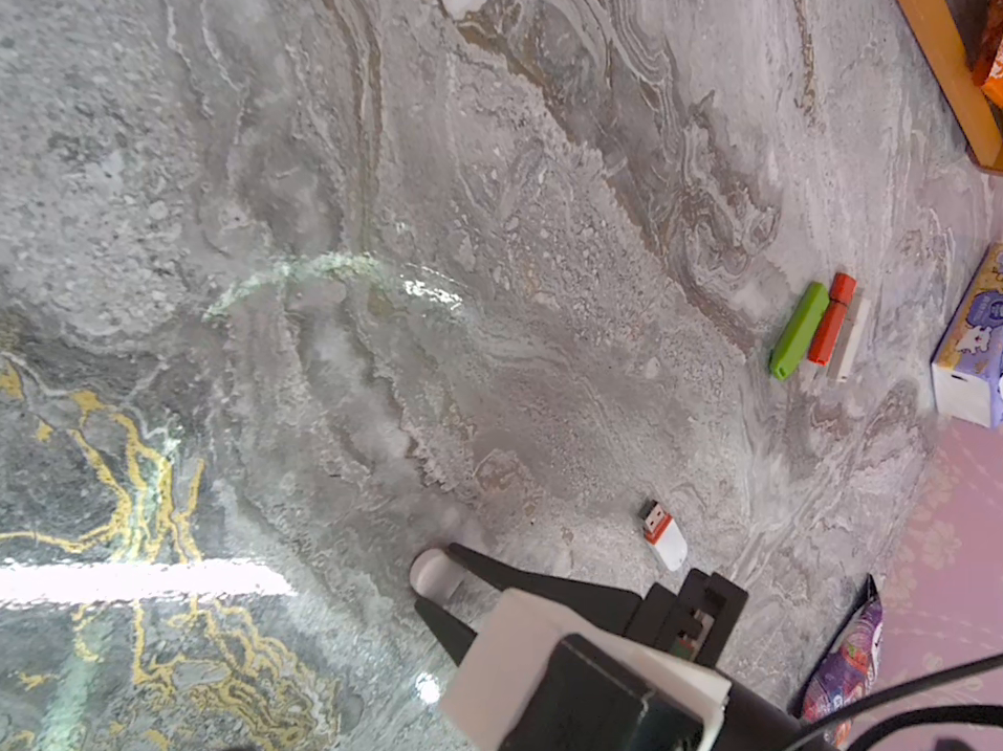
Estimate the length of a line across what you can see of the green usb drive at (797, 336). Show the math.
True size ≈ 6.1 cm
Opposite edges: (775, 377), (825, 286)
Size in pixels = √((825 − 775)² + (377 − 286)²) = 104 px
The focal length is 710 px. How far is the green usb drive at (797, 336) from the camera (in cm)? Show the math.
Depth = focal length × true size / size in pixels = 710 × 6.1 / 104 = 41.6 cm
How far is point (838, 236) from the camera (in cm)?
43.0
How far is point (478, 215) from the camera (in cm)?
23.1
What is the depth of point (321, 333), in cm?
20.3
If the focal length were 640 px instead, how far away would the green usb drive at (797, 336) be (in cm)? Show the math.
Depth = focal length × true size / size in pixels = 640 × 6.1 / 104 = 37.5 cm
